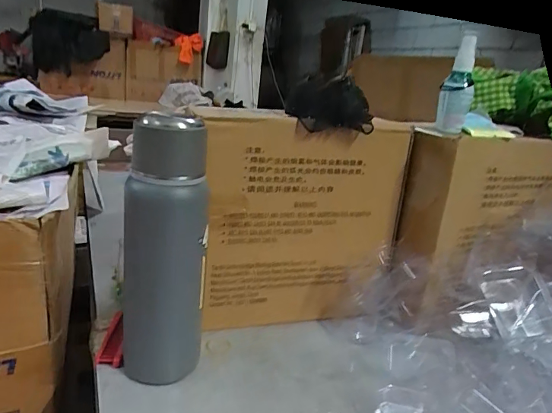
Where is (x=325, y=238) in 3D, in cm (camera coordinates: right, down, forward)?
(6.5, 4.2, 57.9)

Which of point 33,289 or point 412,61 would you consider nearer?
point 33,289

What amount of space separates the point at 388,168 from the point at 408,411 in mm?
285

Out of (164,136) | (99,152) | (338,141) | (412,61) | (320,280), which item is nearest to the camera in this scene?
(164,136)

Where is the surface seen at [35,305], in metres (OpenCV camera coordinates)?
(-0.274, 0.113, 0.500)

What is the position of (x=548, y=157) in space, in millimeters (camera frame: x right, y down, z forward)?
(380, -68, 613)

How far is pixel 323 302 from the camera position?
0.602 metres

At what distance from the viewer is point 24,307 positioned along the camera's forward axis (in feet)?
1.627

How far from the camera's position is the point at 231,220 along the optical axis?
1.718 ft

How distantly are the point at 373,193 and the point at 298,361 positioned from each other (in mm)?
231

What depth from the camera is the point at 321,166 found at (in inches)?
21.22

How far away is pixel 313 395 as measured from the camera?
1.548 feet

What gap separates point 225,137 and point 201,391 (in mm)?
271

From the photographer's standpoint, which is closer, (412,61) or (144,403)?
(144,403)

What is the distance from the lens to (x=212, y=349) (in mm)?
530

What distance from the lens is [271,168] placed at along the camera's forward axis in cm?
52.1

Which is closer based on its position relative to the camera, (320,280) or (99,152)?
(320,280)

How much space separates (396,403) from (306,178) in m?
0.270

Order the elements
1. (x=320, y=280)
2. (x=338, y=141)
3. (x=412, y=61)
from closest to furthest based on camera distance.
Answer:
(x=338, y=141), (x=320, y=280), (x=412, y=61)

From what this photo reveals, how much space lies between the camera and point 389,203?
1.924 feet

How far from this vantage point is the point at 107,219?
937 mm

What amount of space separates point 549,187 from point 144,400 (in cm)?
60.4

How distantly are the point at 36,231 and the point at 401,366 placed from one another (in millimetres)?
434
